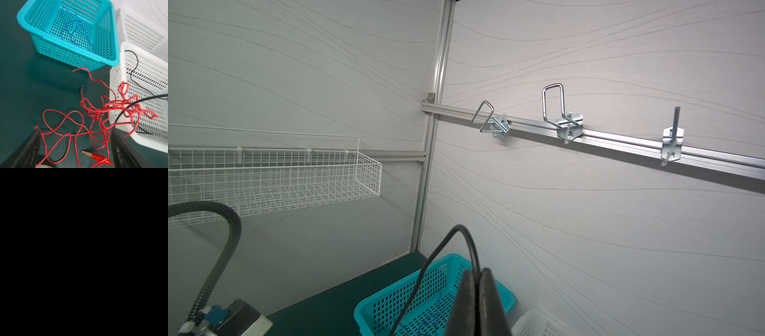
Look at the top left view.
Question: Could you estimate how far pixel 13,124 is from the camera? (in mm) Just the number.
Answer: 190

Question: Tell me the distance from the camera to pixel 28,110. (in mm) Just the number.
Answer: 212

Question: Find how much deeper pixel 146,123 is than pixel 48,53 in this image. (in mm) Just the number.
Answer: 83

Question: Pixel 50,63 is how far from the camera? (in mm) Just the number.
Answer: 287

Question: What is the distance between the camera and pixel 34,8? (in mm) Just the number.
Answer: 223

Question: distance camera pixel 83,117
(in mm) Just the number.
Answer: 265

